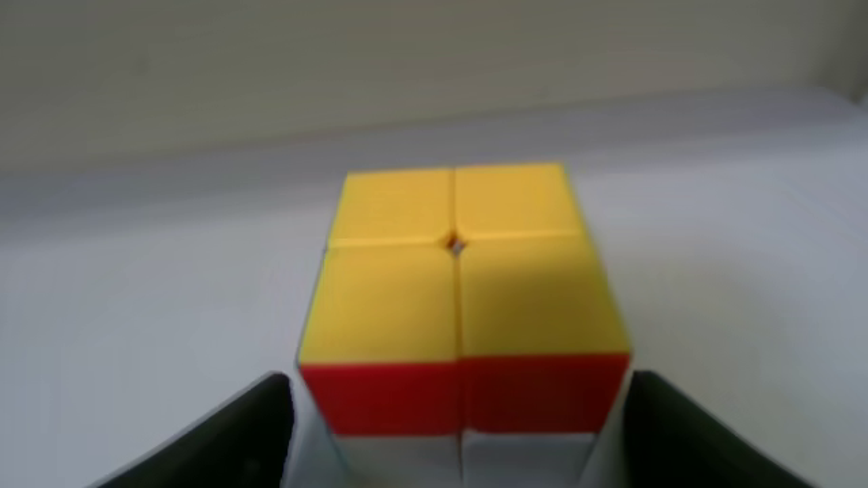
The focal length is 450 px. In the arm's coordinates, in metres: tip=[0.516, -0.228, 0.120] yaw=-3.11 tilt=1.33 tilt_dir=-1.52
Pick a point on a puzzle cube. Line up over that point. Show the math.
Puzzle cube: at (467, 293)
Where the gripper would land: (433, 384)
Gap right in the picture ≈ 0.008 m
Gap up in the picture ≈ 0.006 m
Picture right, in the arm's axes = (cos(yaw), sin(yaw)) = (cos(-3.11), sin(-3.11)) = (-1.000, -0.032)
Picture up, in the arm's axes = (-sin(yaw), cos(yaw)) = (0.032, -1.000)
Move = gap right · picture right + gap up · picture up = 0.008 · (-1.000, -0.032) + 0.006 · (0.032, -1.000) = (-0.008, -0.006) m
Goal = tip + move = (0.516, -0.228) + (-0.008, -0.006) = (0.508, -0.234) m
Distance to move = √((-0.008)² + (-0.006)²) = 0.010 m
Already lined up (within 0.02 m)? 0.010 < 0.02, so yes
